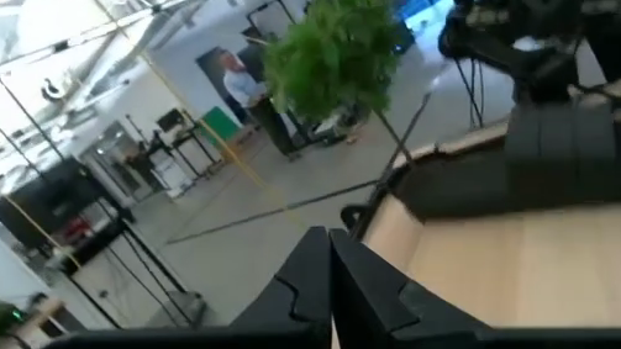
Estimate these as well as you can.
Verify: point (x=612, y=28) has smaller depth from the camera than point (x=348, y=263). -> no
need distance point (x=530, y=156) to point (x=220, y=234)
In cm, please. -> approximately 411 cm
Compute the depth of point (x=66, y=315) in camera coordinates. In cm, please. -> approximately 245 cm
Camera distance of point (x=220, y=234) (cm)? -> approximately 427 cm
